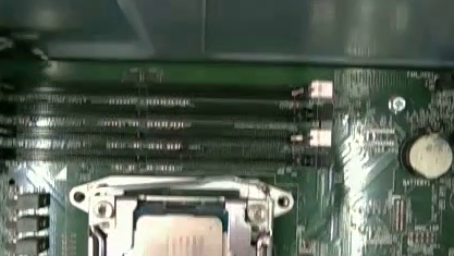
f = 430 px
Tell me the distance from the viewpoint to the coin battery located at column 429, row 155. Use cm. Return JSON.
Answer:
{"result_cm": 19.5}
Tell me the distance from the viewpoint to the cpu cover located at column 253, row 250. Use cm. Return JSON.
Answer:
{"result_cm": 19.4}
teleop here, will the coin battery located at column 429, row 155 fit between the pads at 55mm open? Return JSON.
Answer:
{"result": true}
